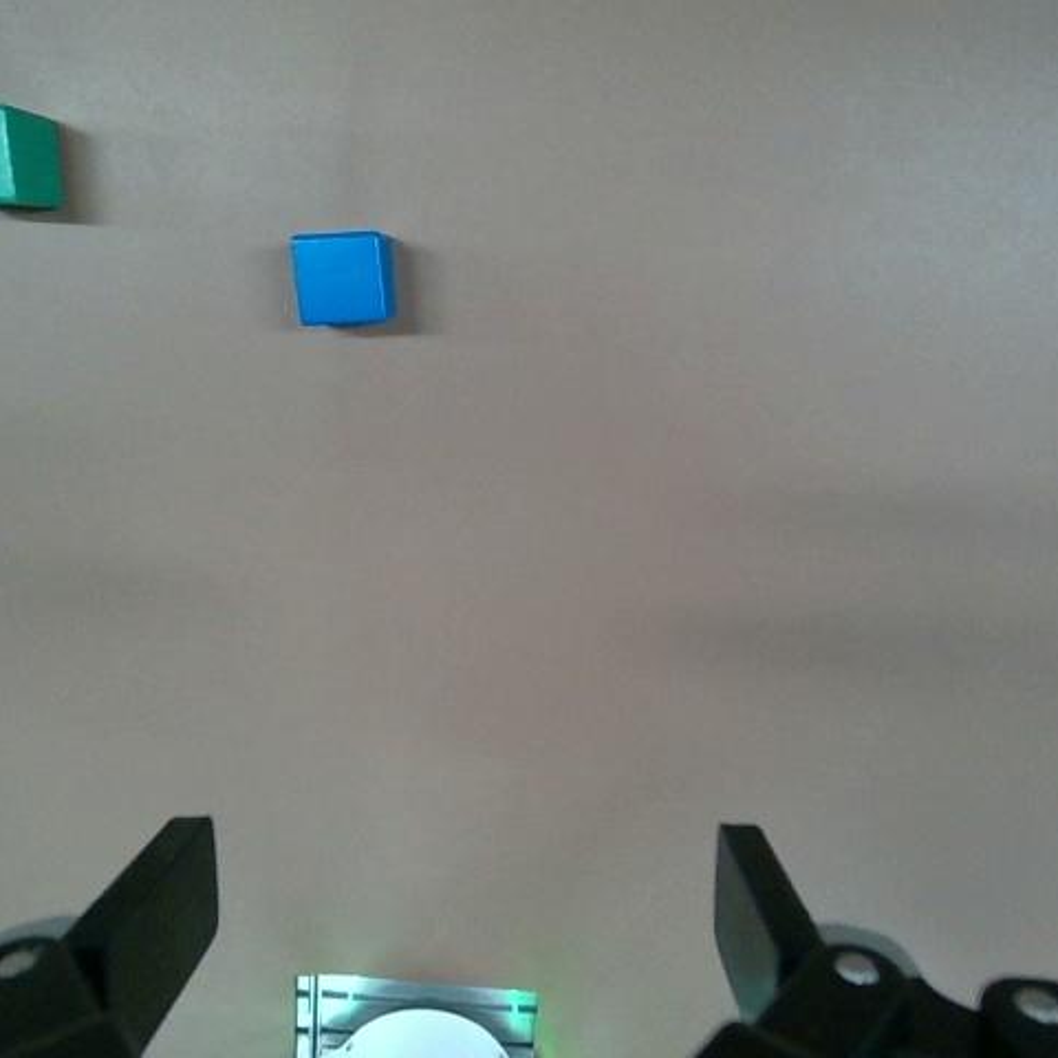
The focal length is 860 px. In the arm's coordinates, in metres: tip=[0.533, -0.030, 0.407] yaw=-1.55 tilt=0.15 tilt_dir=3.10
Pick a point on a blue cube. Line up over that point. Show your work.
Blue cube: at (344, 278)
Going straight down, the gripper lands at: (515, 457)
Offset right in the image: about -0.094 m
Offset up in the image: about 0.113 m
Image right, in the arm's axes = (cos(yaw), sin(yaw)) = (cos(-1.55), sin(-1.55)) = (0.021, -1.000)
Image up, in the arm's axes = (-sin(yaw), cos(yaw)) = (1.000, 0.021)
Move = offset right * image right + offset up * image up = -0.094 * (0.021, -1.000) + 0.113 * (1.000, 0.021) = (0.111, 0.096) m
Goal = tip + move = (0.533, -0.030) + (0.111, 0.096) = (0.644, 0.066) m
Length of the move = sqrt(0.111^2 + 0.096^2) = 0.147 m
Lined up to begin with (within 0.02 m)? 0.147 >= 0.02, so no
